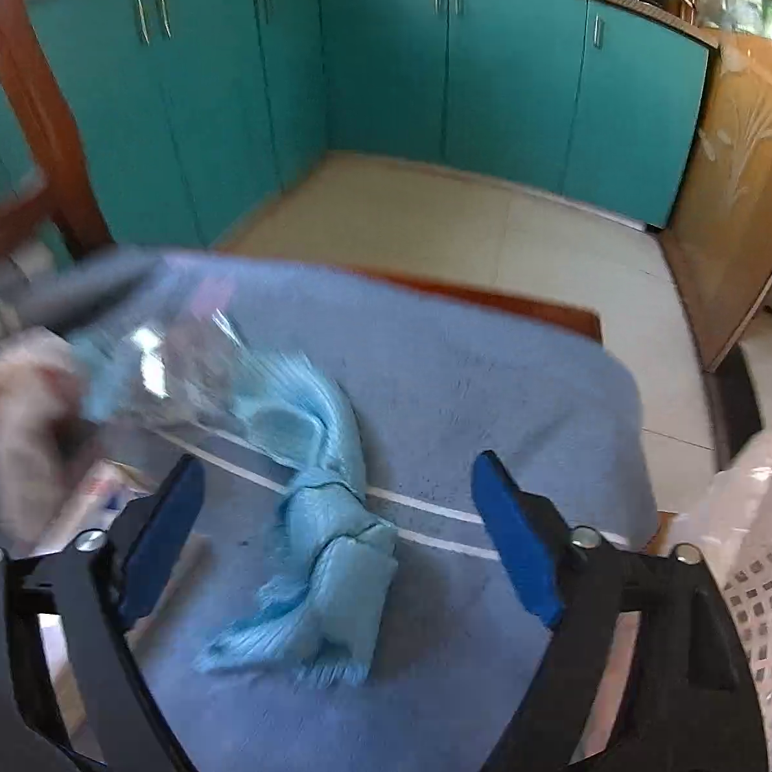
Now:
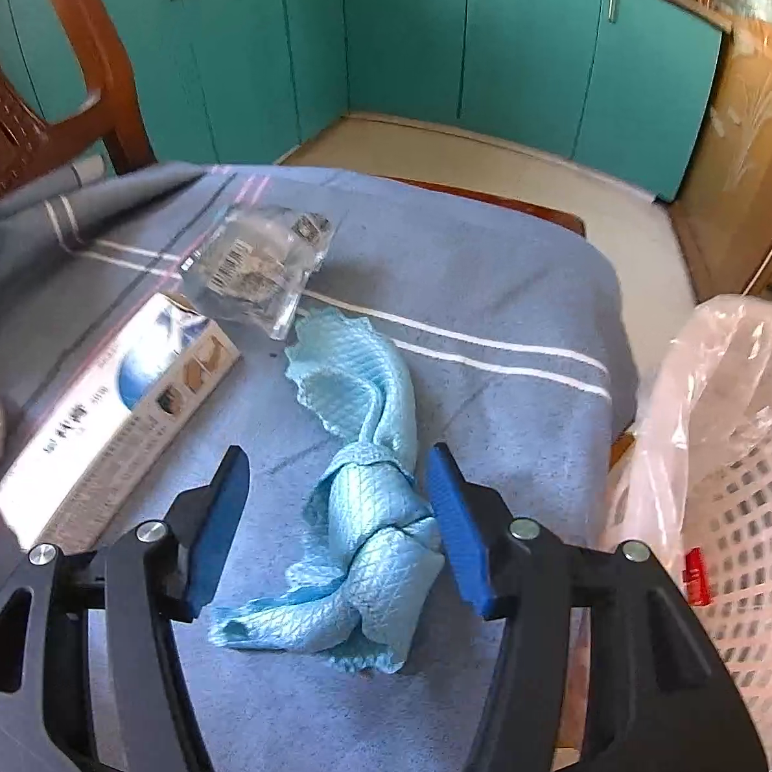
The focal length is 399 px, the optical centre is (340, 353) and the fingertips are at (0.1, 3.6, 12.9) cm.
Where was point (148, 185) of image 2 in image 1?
[94, 288]
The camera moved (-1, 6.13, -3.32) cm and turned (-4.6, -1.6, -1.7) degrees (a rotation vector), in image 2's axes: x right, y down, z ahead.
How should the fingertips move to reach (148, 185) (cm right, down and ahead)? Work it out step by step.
In image 1: (94, 288)
Lens distortion: too large to triangulate
Depth by eye: about 27.0 cm
Right of the camera: about -15.2 cm
Down from the camera: about -13.3 cm
Offset = (right, down, depth) - fingertips = (-15.2, -13.3, 27.0) - (0.1, 3.6, 12.9) = (-15.3, -16.9, 14.1) cm
Would the fingertips close on that exact spot? no
